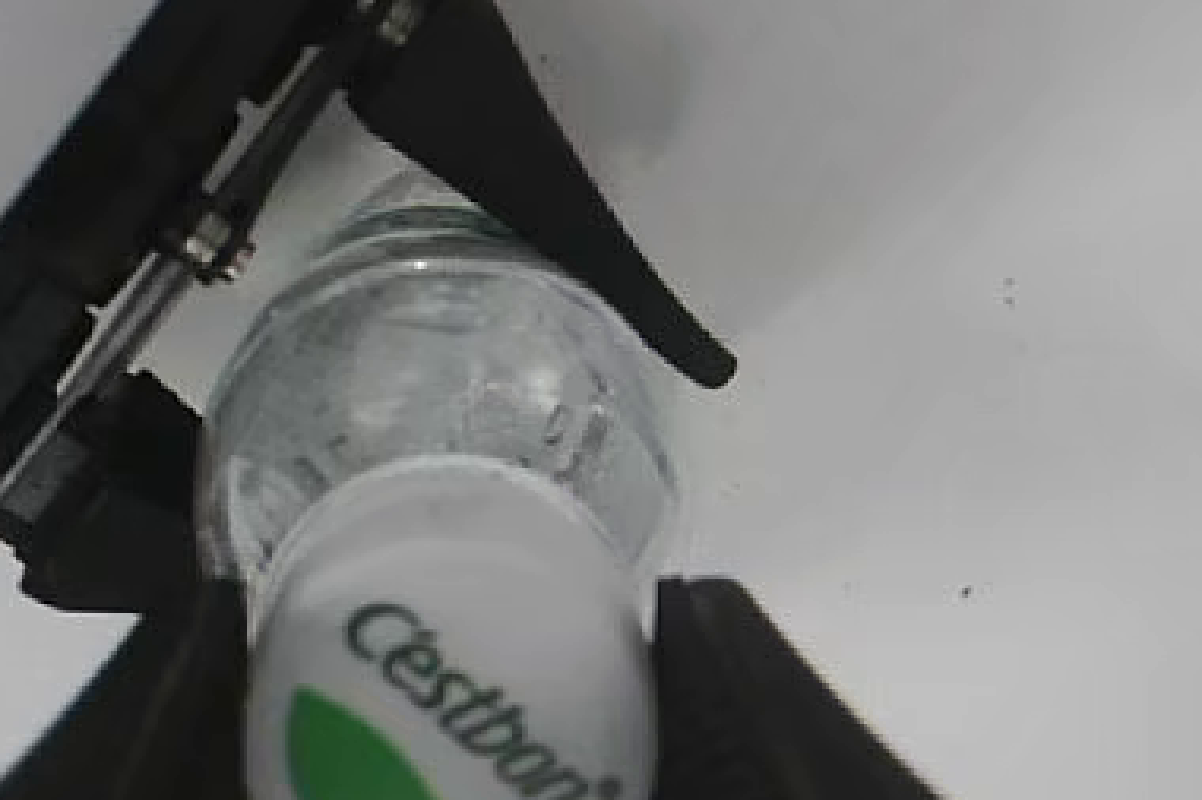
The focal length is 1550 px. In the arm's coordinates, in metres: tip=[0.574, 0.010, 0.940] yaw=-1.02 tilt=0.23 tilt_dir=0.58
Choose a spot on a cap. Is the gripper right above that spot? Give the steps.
Cap: pixel (453, 738)
Spot straight below the gripper: (454, 697)
Offset right in the image ~ 0.000 m
Offset up in the image ~ 0.000 m
Image right, in the arm's axes = (cos(yaw), sin(yaw)) = (cos(-1.02), sin(-1.02)) = (0.523, -0.852)
Image up, in the arm's axes = (-sin(yaw), cos(yaw)) = (0.852, 0.523)
Move = offset right * image right + offset up * image up = 0.000 * (0.523, -0.852) + 0.000 * (0.852, 0.523) = (0.000, 0.000) m
New position = tip + move = (0.574, 0.010) + (0.000, 0.000) = (0.574, 0.010) m
Length of the move = sqrt(0.000**2 + 0.000**2) = 0.000 m
Lined up (within 0.02 m)? 0.000 < 0.02, so yes
